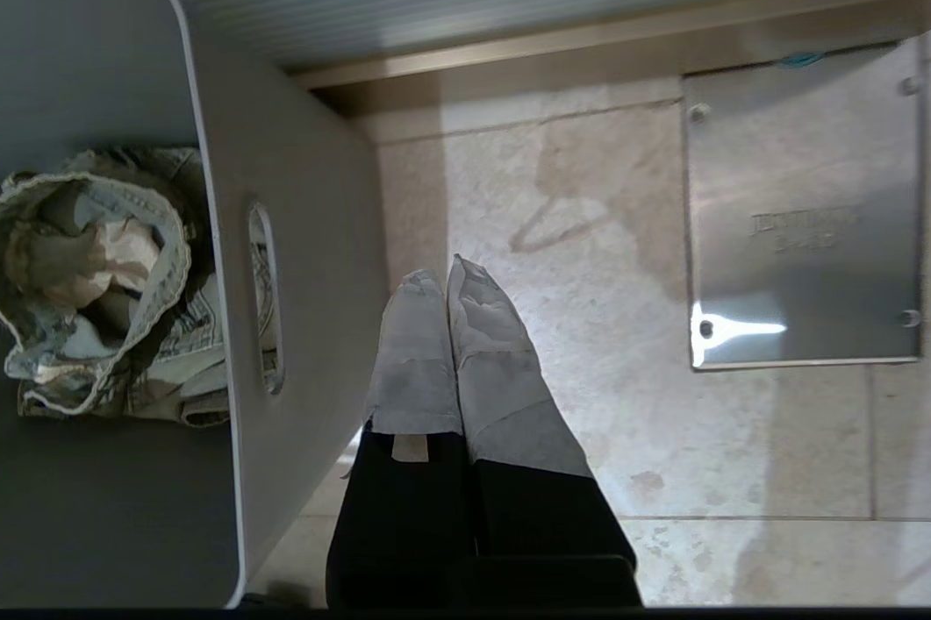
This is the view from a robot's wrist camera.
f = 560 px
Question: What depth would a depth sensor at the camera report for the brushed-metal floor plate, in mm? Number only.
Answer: 421

